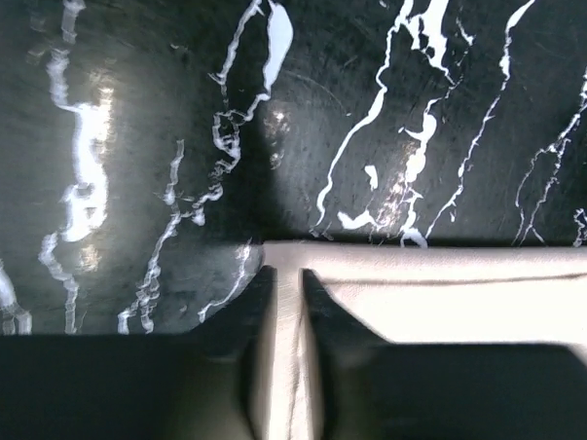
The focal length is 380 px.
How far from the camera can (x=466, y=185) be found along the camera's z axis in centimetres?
17.2

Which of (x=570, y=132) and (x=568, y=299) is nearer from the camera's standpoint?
(x=570, y=132)

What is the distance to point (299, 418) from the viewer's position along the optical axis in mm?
182

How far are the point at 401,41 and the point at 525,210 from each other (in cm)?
10.6

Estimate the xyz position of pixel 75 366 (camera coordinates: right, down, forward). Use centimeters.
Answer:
(-1.9, 1.2, 3.2)

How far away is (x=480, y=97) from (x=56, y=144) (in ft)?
0.533

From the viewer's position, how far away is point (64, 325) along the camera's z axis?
160mm

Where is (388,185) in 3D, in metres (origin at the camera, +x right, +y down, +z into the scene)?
(0.041, -0.015, 0.164)

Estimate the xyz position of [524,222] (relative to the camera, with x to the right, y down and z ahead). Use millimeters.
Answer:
(115, 1, 187)

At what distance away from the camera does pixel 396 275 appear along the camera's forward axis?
0.169m

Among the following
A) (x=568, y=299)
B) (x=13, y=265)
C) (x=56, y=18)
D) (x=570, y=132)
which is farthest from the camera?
(x=568, y=299)

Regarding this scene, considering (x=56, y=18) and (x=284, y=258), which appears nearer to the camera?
(x=56, y=18)

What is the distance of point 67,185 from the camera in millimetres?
137

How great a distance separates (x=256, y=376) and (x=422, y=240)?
0.126 meters

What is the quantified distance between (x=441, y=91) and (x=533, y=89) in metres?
0.043

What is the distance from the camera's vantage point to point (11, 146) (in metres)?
0.129

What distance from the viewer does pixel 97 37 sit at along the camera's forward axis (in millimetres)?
121

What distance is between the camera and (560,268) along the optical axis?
19.7 centimetres

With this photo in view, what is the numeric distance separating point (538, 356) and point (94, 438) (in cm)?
3.7

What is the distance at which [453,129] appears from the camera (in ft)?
0.522

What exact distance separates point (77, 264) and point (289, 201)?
8.9 centimetres

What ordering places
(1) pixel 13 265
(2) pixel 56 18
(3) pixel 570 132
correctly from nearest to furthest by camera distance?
1. (2) pixel 56 18
2. (1) pixel 13 265
3. (3) pixel 570 132

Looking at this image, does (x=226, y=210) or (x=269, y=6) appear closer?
(x=269, y=6)
